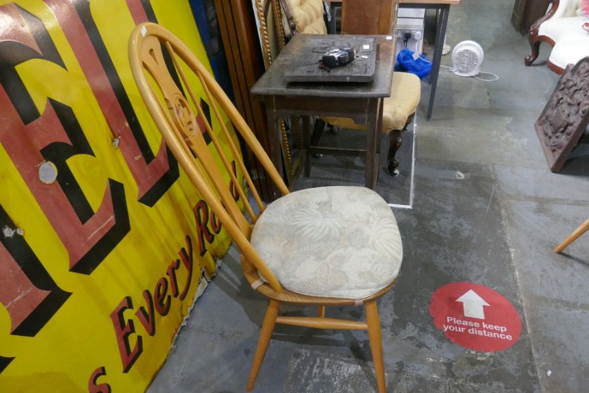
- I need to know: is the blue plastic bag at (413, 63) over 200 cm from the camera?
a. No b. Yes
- b
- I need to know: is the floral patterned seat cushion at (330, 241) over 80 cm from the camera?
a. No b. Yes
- b
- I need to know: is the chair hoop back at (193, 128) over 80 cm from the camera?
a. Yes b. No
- a
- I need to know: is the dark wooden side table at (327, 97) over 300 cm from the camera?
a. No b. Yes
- a
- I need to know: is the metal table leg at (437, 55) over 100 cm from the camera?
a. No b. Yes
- b
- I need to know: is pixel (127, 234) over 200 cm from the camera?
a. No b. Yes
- a
